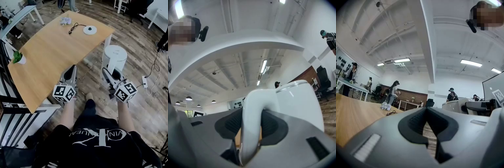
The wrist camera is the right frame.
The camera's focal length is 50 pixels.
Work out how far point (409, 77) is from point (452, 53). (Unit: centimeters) The distance is about 357.5 cm.
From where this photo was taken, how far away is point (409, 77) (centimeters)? Roughly 424.3 cm from the viewpoint.
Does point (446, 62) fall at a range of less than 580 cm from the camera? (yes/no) yes
